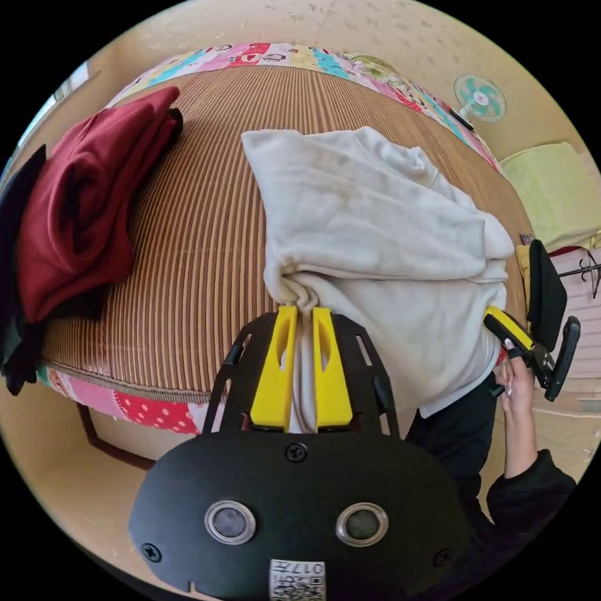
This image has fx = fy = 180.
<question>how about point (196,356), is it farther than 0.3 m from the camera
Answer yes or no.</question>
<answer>No.</answer>
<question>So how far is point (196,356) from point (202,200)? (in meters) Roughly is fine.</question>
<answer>Around 0.16 m.</answer>
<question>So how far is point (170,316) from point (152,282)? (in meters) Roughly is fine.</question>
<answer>Around 0.04 m.</answer>
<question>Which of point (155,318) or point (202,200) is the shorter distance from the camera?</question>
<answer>Point (155,318).</answer>
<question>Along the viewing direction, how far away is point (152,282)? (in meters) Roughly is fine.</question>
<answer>Around 0.15 m.</answer>
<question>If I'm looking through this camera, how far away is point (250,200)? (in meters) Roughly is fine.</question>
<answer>Around 0.18 m.</answer>
